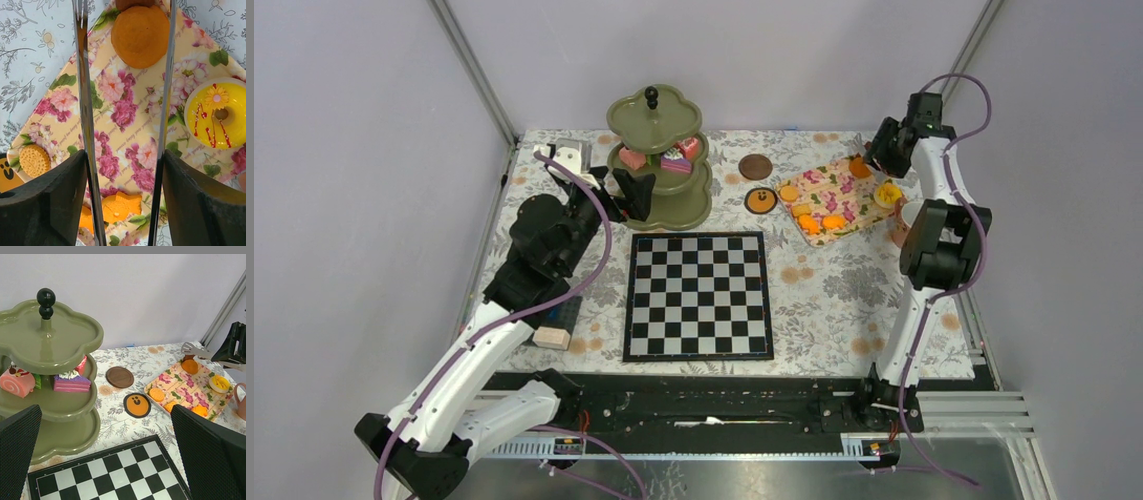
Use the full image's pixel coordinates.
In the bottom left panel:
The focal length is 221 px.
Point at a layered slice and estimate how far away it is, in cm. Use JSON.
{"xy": [71, 382], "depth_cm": 43.5}
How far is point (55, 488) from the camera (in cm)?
42.6
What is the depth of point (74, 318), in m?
0.434
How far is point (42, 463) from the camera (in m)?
0.473
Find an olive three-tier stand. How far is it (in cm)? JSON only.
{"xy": [45, 341], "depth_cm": 36.8}
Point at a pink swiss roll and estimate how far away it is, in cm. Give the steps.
Position in the image: (16, 382)
Edge pixels: (1, 375), (33, 388)
Size in pixels = √((33 - 1)² + (388 - 375)²) = 35 px
Actual size ≈ 6.0 cm
Depth = focal length × actual size / size in pixels = 221 × 6.0 / 35 = 37.9 cm
